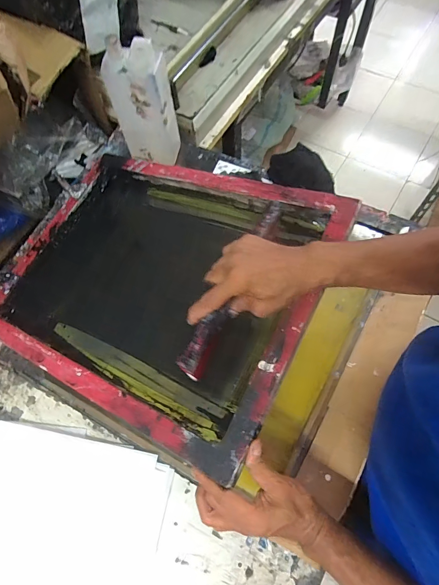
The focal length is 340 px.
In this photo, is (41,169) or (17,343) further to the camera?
(41,169)

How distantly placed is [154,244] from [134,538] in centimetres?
45.5

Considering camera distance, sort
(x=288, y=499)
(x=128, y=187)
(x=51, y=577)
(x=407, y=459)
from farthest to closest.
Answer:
(x=128, y=187) > (x=51, y=577) > (x=288, y=499) > (x=407, y=459)

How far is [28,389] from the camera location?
550mm

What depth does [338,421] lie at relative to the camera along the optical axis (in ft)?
1.666

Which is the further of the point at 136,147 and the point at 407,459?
the point at 136,147

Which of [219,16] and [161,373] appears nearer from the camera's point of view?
[161,373]

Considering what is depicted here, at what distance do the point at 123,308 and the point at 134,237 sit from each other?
0.134 metres

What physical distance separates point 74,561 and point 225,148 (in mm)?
948

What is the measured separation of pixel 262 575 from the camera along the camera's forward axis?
43.8 centimetres

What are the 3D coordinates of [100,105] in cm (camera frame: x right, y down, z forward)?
(-29.5, -45.9, 85.6)

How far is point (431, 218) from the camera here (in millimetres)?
1521

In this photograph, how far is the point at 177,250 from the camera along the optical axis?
0.567 m

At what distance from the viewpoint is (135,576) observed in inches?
17.50

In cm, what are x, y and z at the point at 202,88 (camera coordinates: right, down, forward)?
(-4.1, -46.7, 81.1)

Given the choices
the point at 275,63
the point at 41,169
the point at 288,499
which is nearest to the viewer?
the point at 288,499

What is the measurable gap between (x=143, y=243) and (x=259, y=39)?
636mm

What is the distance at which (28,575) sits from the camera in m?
0.444

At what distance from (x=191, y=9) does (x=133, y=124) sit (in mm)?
518

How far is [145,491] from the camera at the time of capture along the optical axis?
1.594 feet

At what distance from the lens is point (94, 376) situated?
45.4cm

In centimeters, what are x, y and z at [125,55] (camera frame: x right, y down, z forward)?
(-14.8, -36.9, 54.9)

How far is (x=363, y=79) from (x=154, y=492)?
210.9 centimetres
